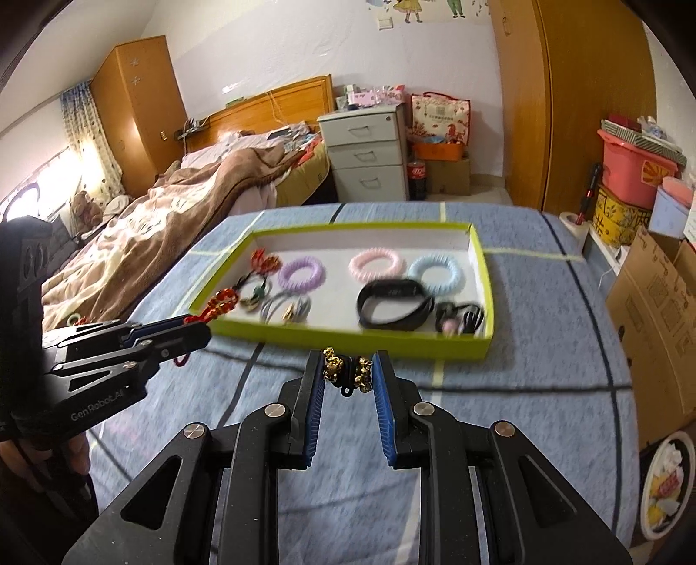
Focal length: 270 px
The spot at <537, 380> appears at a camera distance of fifteen centimetres.
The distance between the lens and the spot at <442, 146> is one hundred twenty-seven centimetres.
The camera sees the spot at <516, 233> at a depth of twenty-eight centimetres.
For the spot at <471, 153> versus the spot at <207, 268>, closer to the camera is the spot at <207, 268>.
